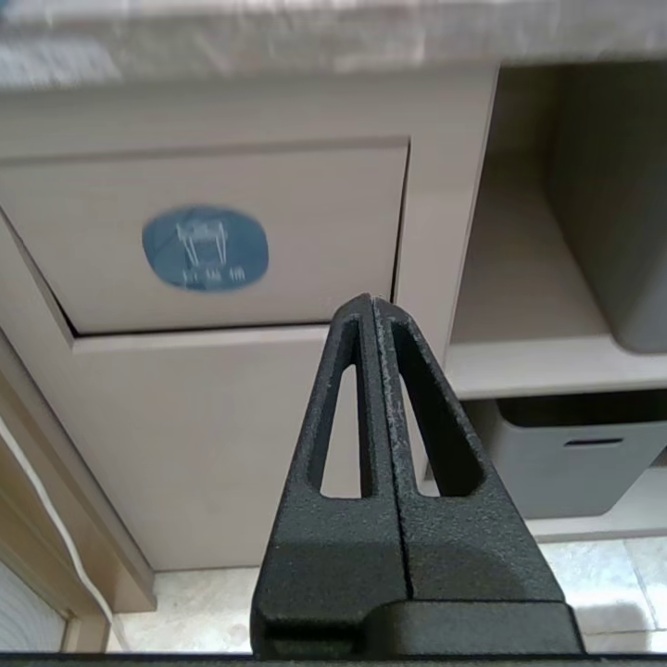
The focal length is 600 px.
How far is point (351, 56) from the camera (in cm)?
33.0
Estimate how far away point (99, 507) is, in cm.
75.9
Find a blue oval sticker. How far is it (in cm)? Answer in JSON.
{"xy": [206, 248], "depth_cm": 48.8}
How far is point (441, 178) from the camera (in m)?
0.439
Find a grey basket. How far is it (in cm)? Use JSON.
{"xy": [572, 446], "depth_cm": 79.0}
